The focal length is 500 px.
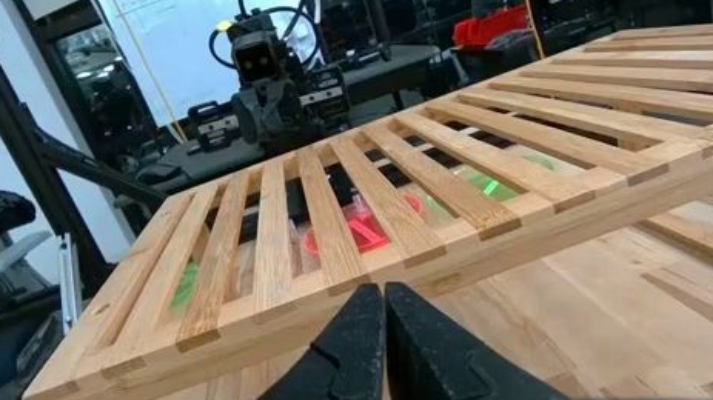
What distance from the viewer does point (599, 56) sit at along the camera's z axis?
36.4cm

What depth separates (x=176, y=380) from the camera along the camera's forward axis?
6.55 inches

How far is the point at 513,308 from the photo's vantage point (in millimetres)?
407

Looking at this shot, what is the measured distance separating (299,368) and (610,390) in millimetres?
298

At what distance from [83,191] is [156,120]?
0.694 meters

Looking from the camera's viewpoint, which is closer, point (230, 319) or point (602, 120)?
point (230, 319)

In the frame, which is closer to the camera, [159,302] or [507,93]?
[159,302]

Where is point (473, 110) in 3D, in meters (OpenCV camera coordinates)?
(0.079, -0.061, 0.347)

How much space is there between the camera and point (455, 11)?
365.0cm

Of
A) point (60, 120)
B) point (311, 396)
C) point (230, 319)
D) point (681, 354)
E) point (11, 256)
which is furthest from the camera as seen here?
point (60, 120)

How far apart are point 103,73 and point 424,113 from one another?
374.4 cm

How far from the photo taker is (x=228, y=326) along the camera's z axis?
0.164 meters

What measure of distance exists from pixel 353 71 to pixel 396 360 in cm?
108.7

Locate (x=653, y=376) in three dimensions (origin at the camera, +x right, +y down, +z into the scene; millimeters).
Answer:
(178, 106, 301)

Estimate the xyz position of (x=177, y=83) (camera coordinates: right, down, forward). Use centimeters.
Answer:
(-124.1, -80.3, 343.5)

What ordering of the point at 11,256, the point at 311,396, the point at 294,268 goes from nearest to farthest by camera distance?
the point at 311,396 < the point at 294,268 < the point at 11,256

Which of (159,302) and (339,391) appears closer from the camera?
(339,391)

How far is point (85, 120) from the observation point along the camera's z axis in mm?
3600

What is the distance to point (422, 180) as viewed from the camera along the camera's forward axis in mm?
239

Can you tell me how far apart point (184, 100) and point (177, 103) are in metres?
0.074

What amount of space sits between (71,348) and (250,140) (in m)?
0.407

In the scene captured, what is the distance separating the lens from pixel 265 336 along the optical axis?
6.57 inches

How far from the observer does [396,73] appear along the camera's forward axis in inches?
42.62
